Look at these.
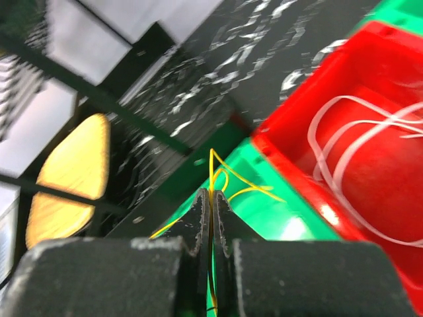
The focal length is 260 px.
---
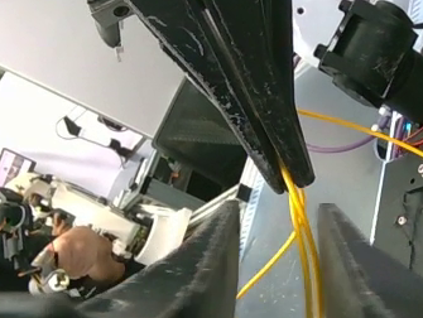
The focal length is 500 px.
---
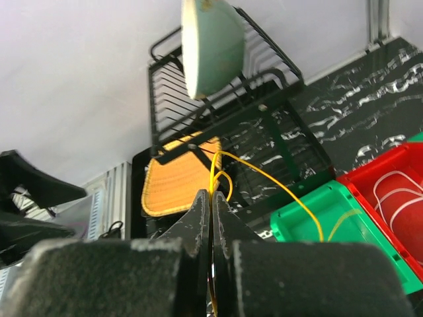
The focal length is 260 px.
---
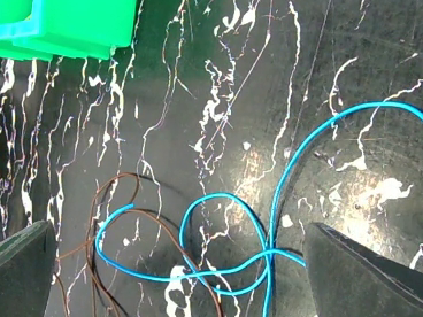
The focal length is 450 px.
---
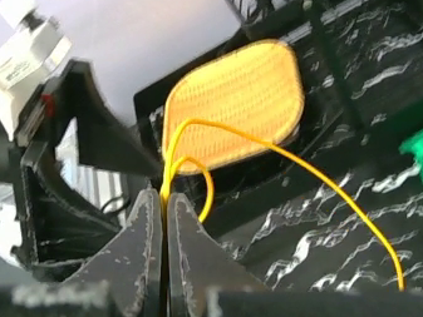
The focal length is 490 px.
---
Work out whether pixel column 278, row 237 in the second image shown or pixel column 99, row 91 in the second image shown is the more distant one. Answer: pixel column 99, row 91 in the second image shown
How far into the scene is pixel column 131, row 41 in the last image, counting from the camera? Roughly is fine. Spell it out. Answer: seventy-six centimetres
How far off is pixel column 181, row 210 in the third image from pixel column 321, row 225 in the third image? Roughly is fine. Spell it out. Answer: twenty-six centimetres
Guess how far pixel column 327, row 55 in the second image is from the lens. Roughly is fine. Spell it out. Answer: forty-four centimetres
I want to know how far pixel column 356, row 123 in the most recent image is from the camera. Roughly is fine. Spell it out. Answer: fifty-two centimetres
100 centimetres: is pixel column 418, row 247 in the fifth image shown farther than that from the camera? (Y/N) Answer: N
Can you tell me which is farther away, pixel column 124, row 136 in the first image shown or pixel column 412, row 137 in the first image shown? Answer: pixel column 124, row 136 in the first image shown
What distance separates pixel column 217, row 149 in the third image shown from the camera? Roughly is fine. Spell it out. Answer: fifty-six centimetres
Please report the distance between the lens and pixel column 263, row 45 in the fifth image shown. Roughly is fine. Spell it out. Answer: seventy centimetres
